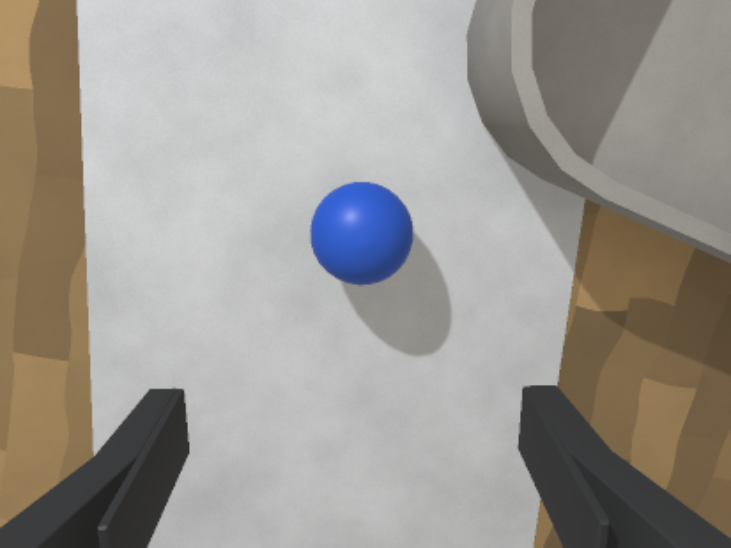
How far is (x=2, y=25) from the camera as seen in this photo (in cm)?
21.8

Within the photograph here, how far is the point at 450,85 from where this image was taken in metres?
0.238

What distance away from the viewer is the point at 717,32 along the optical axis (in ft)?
0.777

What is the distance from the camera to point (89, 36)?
0.221m

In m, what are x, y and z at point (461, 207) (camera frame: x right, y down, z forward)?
(0.043, -0.031, 0.254)

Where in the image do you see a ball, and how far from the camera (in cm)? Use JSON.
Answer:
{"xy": [361, 234], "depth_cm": 21.0}

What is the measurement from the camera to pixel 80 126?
0.231 metres

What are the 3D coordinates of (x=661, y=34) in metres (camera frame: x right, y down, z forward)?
(0.127, -0.104, 0.235)

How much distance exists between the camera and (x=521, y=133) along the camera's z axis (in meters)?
0.203

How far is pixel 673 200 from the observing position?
25.7cm

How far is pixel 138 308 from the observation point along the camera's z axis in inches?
10.07
